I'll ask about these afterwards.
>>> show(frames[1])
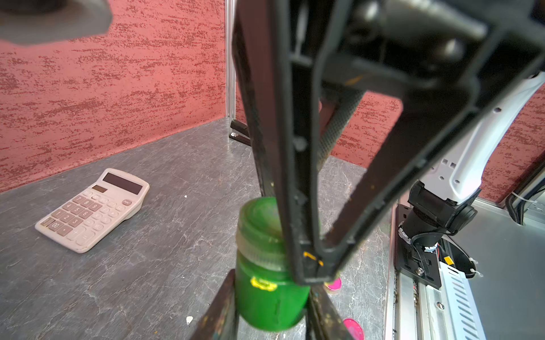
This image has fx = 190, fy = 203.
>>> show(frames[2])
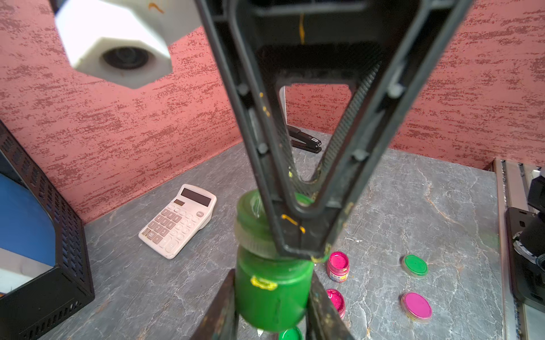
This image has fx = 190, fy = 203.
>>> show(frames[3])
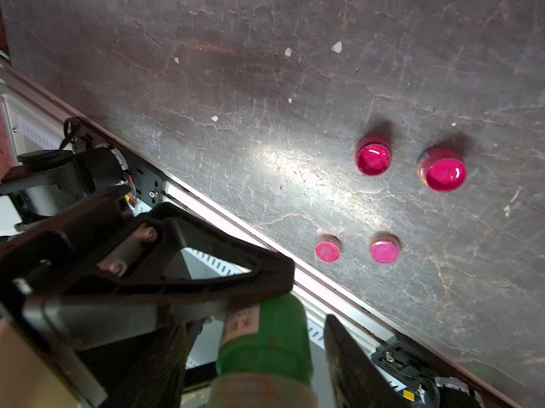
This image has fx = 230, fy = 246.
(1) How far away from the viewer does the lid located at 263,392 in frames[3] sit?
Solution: That's 6.3 cm.
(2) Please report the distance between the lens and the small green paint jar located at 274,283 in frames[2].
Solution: Its depth is about 6.5 cm.
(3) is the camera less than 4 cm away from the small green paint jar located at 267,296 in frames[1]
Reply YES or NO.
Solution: NO.
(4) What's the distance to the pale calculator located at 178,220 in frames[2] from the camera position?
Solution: 41.6 cm.
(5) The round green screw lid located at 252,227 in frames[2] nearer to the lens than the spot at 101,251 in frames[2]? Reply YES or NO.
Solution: YES.
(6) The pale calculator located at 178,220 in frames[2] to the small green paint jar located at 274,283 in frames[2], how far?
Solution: Around 41.1 cm.
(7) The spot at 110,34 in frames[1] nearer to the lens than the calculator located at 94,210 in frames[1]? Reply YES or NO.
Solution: NO.
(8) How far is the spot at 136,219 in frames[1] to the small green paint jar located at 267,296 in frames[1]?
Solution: Close to 40.5 cm.
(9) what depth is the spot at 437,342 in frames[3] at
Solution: Its depth is about 33.0 cm.
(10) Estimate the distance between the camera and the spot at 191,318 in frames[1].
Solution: Estimated at 25.7 cm.
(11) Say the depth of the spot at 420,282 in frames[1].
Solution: Close to 33.7 cm.
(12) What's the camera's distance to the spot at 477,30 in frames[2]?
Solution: About 44.5 cm.
